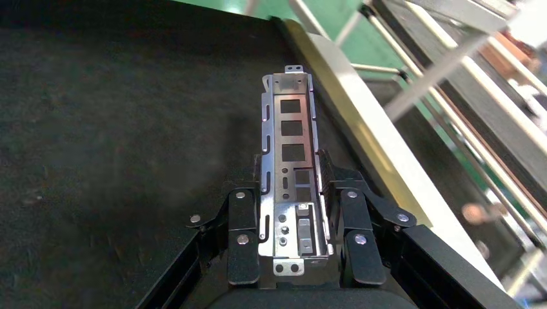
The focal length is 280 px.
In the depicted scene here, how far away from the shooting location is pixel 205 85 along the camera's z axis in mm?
304

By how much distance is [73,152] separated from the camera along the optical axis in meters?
0.204

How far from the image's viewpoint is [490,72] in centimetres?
115.4

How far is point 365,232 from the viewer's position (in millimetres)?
100

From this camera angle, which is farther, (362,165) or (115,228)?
(362,165)

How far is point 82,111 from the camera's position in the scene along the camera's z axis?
223mm

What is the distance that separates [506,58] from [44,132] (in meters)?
1.666

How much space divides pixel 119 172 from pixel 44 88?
9.0 centimetres

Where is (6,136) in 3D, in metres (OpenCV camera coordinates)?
(-0.181, -0.015, 0.188)

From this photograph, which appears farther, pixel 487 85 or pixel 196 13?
pixel 487 85

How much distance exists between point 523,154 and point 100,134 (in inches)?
37.43

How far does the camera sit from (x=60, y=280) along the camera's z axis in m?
0.165

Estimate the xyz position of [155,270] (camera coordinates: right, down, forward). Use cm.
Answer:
(-3.6, 3.4, 8.5)

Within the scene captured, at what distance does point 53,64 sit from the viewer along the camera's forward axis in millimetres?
230

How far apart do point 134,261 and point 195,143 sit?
11.2 centimetres

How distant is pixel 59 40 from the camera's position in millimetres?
242

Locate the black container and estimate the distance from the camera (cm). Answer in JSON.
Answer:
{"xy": [109, 141], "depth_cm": 22.2}

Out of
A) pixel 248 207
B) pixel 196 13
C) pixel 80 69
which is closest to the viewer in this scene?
pixel 248 207
